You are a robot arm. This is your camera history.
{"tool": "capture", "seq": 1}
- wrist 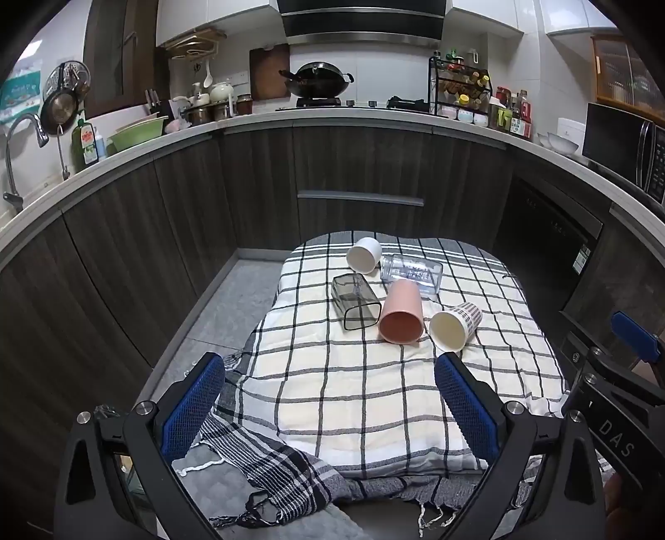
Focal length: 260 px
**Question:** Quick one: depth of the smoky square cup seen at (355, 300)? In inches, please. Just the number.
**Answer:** 19.6

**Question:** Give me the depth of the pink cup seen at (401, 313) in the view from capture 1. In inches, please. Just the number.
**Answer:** 15.9

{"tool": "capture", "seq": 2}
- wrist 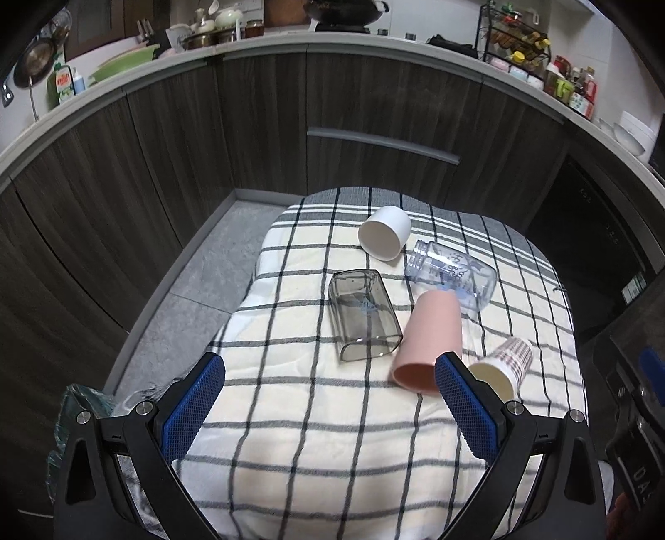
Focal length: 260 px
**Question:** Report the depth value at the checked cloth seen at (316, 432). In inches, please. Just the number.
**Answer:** 9.3

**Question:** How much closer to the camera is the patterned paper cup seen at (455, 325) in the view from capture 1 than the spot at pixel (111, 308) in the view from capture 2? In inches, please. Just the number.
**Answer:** 8.7

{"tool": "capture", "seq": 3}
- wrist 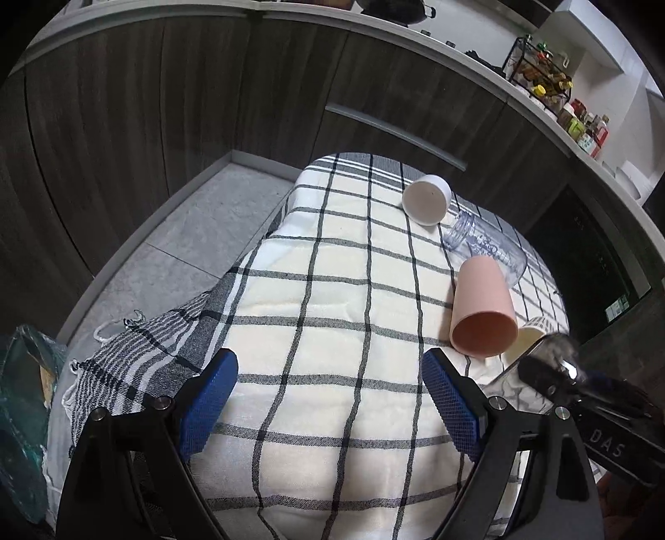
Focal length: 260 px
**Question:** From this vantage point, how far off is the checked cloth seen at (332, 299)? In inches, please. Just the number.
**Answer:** 9.4

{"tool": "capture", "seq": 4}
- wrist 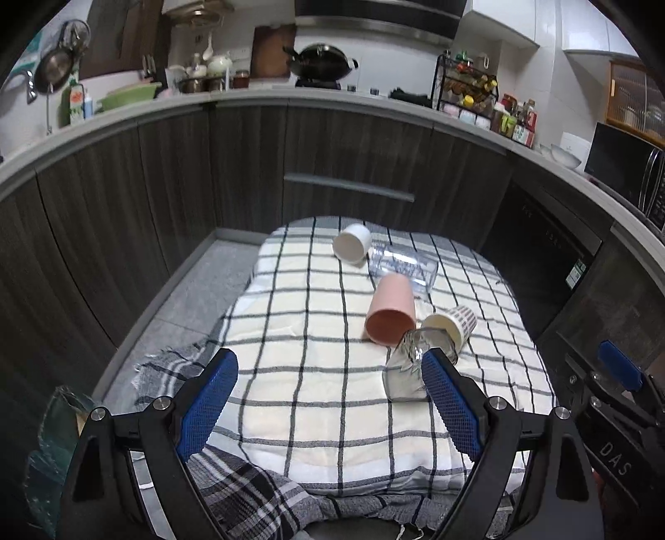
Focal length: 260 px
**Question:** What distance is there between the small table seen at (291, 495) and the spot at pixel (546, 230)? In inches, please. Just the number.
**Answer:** 38.1

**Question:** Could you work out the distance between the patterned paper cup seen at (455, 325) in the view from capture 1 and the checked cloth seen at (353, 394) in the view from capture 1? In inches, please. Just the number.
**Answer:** 7.5

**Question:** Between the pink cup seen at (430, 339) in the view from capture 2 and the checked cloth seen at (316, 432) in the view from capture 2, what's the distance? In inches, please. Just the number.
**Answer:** 6.0

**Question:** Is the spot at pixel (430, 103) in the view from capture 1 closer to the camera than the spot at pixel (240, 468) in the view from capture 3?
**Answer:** nope

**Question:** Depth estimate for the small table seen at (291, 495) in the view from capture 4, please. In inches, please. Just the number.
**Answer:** 6.3

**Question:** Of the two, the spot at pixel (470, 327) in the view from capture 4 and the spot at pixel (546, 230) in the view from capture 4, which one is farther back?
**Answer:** spot at pixel (546, 230) in the view from capture 4

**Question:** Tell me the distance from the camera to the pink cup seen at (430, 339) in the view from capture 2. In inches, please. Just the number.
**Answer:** 9.3

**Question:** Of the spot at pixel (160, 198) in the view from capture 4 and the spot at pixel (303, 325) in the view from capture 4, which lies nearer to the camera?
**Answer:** spot at pixel (303, 325) in the view from capture 4

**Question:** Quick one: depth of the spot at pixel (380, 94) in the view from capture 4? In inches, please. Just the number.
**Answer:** 38.3

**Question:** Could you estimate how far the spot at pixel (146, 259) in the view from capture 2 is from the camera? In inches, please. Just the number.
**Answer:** 28.4

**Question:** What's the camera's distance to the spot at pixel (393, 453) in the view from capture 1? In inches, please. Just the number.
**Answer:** 10.6

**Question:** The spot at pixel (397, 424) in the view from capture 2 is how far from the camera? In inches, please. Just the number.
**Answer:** 9.5

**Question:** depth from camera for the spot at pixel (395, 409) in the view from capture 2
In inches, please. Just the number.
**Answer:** 10.0

